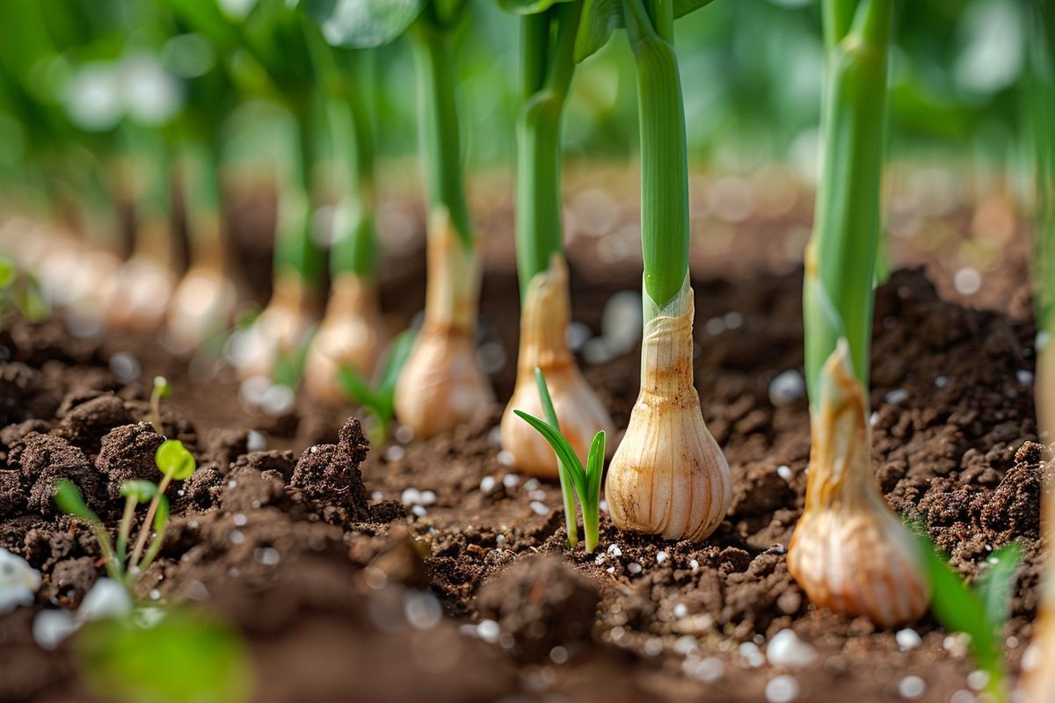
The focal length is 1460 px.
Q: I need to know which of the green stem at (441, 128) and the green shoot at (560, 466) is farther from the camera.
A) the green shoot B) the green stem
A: B
